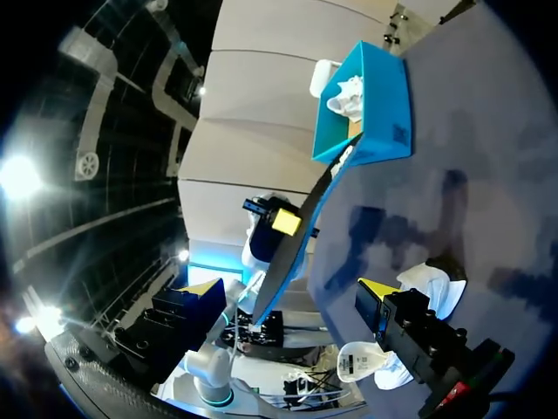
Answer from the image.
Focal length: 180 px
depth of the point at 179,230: 485 centimeters
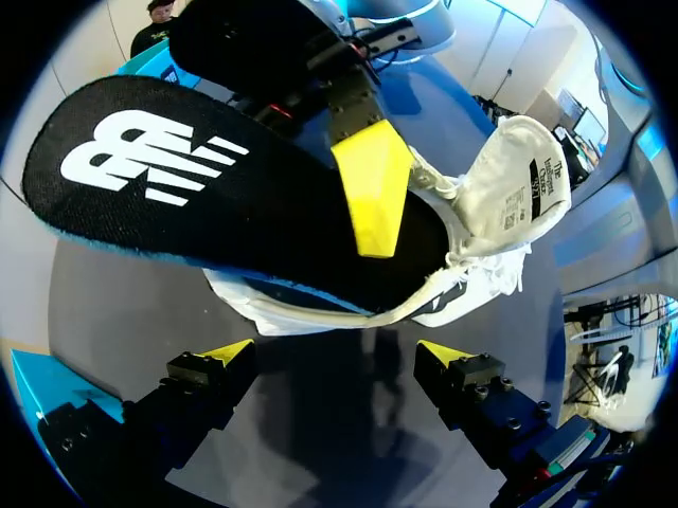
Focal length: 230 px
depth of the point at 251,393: 17 centimeters
